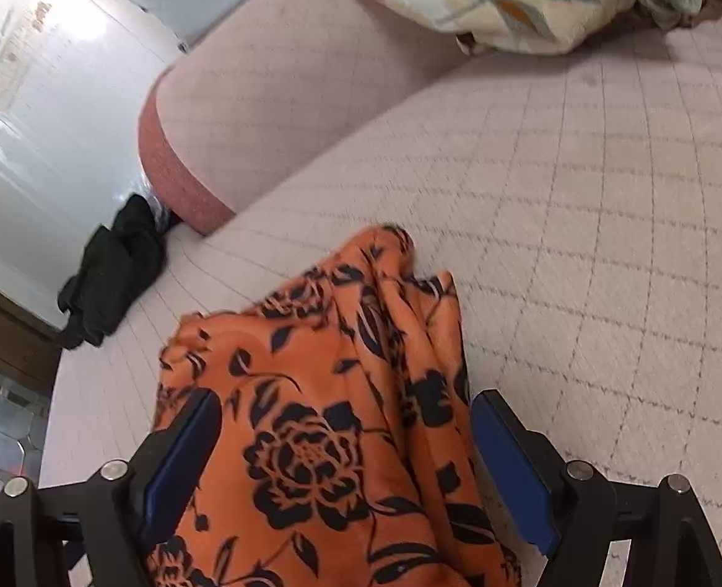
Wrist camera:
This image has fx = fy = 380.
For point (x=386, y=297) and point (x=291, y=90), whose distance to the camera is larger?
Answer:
point (x=291, y=90)
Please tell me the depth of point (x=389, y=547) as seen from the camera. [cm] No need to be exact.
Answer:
12
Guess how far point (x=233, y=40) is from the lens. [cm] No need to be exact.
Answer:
40
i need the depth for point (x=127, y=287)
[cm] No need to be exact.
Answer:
51
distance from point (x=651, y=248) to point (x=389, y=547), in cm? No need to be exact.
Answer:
18
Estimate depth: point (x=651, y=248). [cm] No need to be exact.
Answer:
16
